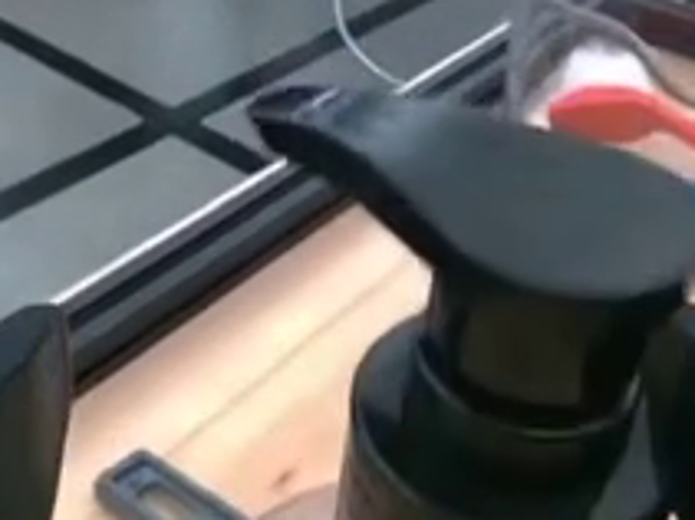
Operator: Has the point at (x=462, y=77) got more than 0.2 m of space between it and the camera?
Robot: yes
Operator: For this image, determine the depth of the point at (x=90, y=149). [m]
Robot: 1.92
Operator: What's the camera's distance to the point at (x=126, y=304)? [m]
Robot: 0.34
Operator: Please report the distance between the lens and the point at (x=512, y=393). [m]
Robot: 0.09
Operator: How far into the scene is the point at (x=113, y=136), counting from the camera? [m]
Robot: 1.96
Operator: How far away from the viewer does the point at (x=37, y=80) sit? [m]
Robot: 2.09
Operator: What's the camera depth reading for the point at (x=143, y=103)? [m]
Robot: 2.07
